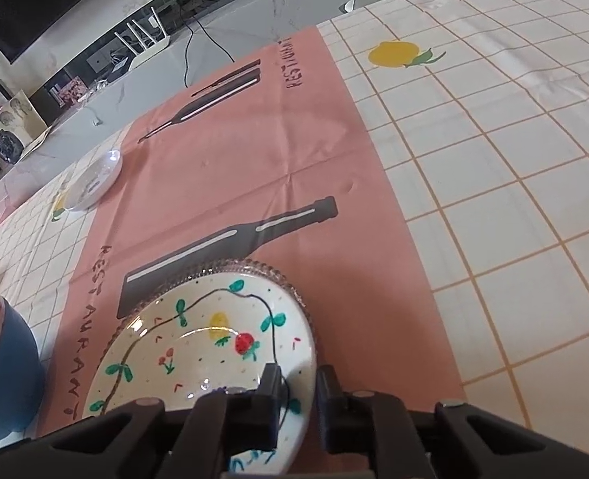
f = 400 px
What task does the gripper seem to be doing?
It seems to be reaching for, or has just put down, a plate on the table.

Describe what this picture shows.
A dark gripper reaches over a decorated plate on a table covered by a cloth with a pinkish-red band and a white grid pattern, with a small white dish-like object farther back.

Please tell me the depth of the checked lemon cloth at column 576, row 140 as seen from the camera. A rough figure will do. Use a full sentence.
The estimated depth of the checked lemon cloth at column 576, row 140 from the camera is 19 centimetres.

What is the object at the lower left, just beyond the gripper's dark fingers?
It is a white plate decorated with painted fruit and leaves.

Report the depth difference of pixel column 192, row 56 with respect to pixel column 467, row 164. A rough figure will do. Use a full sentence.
Compared with pixel column 467, row 164, pixel column 192, row 56 is farther from the lens by 114 centimetres.

